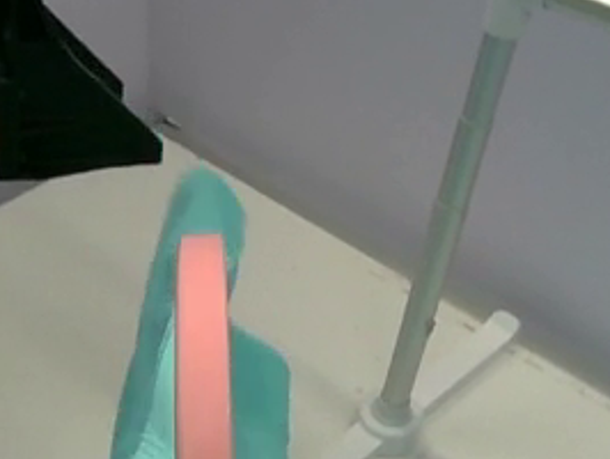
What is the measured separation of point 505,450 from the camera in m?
0.804

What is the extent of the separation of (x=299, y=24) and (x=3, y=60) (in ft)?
2.048

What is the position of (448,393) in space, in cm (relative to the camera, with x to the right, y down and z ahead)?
(13.2, 15.2, 83.7)

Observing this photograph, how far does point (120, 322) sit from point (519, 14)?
0.505 meters

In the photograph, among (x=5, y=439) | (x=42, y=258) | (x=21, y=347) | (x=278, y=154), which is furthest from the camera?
(x=278, y=154)

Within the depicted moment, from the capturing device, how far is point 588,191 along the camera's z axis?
2.777ft

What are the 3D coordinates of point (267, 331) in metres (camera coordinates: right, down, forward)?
(-0.038, 0.102, 0.899)

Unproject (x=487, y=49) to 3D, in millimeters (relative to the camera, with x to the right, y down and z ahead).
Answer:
(107, -105, 573)

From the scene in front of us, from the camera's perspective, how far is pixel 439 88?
90.8cm

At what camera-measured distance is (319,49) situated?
3.247 feet

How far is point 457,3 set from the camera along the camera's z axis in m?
0.860

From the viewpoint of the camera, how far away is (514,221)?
913 millimetres

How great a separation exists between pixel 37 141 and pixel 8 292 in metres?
0.533

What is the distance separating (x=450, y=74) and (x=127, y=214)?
38.5 cm

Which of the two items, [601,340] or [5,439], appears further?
[601,340]

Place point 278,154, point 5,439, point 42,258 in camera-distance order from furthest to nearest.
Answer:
1. point 278,154
2. point 42,258
3. point 5,439

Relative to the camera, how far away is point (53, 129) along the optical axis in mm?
424

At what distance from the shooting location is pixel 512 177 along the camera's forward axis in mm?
894

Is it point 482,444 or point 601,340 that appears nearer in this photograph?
point 482,444

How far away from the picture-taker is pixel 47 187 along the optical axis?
1.061m

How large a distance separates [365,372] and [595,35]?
1.146 feet

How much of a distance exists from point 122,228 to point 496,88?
0.540 meters

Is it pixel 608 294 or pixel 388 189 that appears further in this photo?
pixel 388 189
